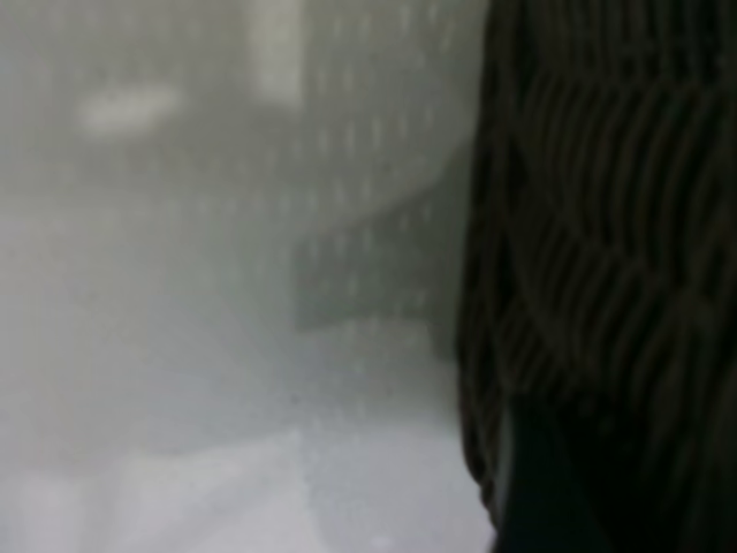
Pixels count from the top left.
the depth at the surface at <111, 445> (centimeters)? Leave out the unit. -> 16.8
Tell me the distance from the viewpoint to the surface at <78, 318>. (in centimeters) Leave out the unit. -> 15.4
How far back from the lens is the surface at <260, 46> (centimeters)? Leave out the unit. -> 14.9
Estimate how far the surface at <260, 46> lies from the surface at <78, 318> in the physical scene. (in centimeters) Leave out the unit. -> 7.0
Which would the camera see as farther away: the surface at <316, 377> or the surface at <138, 213>? -> surface at <316, 377>
Guess how far the surface at <40, 130> is from the lens. (in centimeters) Leave out the unit. -> 13.8
depth from camera for the surface at <279, 118>
(in centimeters) Leave out the unit. -> 15.6
Checking: how far is the surface at <40, 130> from the surface at <138, 213> (centimeters)? Leave out the unit. -> 2.4
